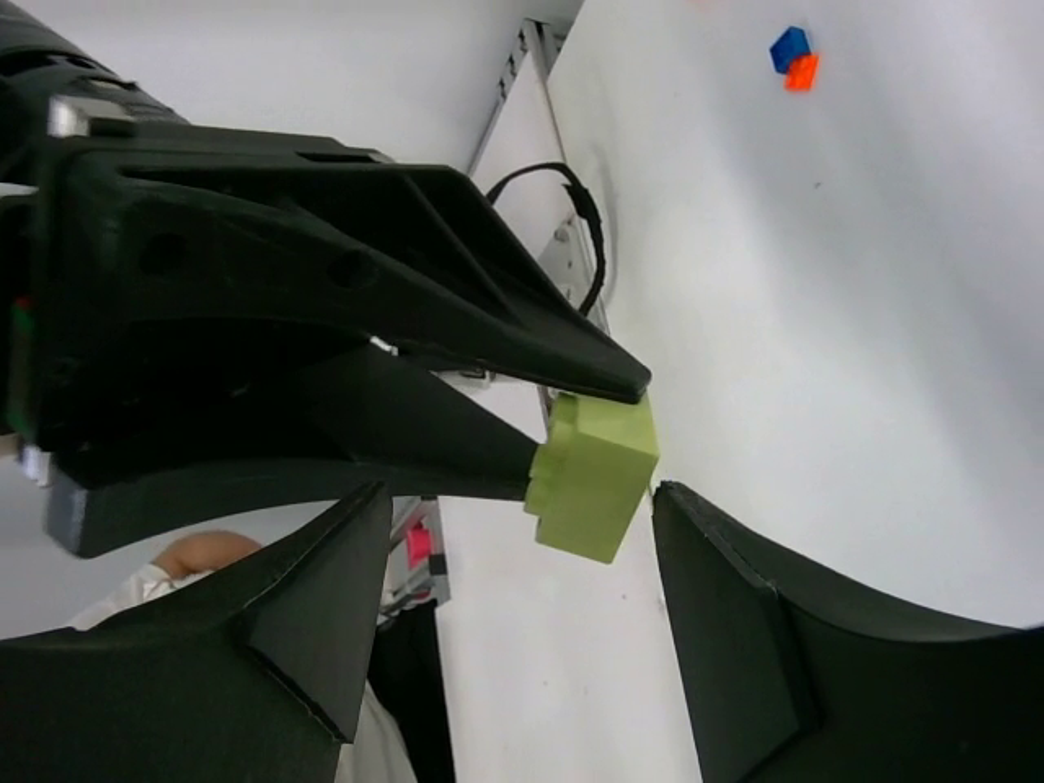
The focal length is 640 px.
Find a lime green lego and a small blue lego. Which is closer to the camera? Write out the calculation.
Lime green lego: at (592, 468), depth: about 14.4 cm
Small blue lego: at (791, 44), depth: about 32.3 cm
Depths: 14.4 < 32.3
Closer to the camera: lime green lego
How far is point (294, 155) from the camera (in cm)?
13.3
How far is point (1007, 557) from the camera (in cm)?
24.2
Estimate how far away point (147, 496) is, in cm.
12.8
